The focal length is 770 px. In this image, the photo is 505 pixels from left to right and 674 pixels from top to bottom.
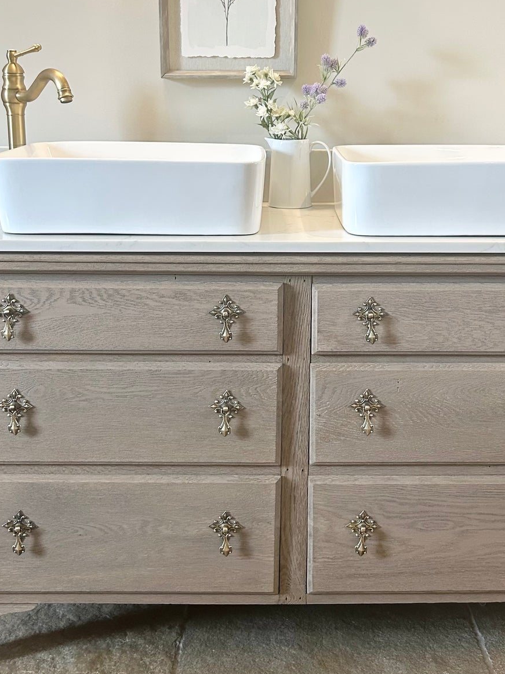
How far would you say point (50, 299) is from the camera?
1.41 metres

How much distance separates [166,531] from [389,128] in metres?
1.04

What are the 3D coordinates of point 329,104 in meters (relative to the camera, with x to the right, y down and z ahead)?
(0.19, -0.56, 1.80)

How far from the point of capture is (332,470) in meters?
1.50

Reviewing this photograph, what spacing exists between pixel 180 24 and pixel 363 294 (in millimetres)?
835

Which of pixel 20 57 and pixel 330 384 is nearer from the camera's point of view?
pixel 330 384

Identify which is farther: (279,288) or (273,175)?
(273,175)

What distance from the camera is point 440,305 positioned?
1400 mm

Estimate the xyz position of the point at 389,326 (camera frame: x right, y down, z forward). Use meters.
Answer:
(0.25, -0.02, 1.41)

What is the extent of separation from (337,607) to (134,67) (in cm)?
133

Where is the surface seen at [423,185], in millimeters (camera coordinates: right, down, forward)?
(307, -270, 1350)

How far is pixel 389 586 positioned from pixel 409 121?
104 cm

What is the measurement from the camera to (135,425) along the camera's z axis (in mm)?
1471

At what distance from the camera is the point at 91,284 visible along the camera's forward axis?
1.40 metres

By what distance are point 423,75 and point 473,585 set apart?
1.13 meters

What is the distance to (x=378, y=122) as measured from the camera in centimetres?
181

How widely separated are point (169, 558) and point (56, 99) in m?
1.07

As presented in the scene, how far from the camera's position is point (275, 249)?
1362mm

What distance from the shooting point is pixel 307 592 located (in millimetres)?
1569

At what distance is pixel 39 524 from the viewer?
5.02ft

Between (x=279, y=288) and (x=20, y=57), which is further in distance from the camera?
(x=20, y=57)
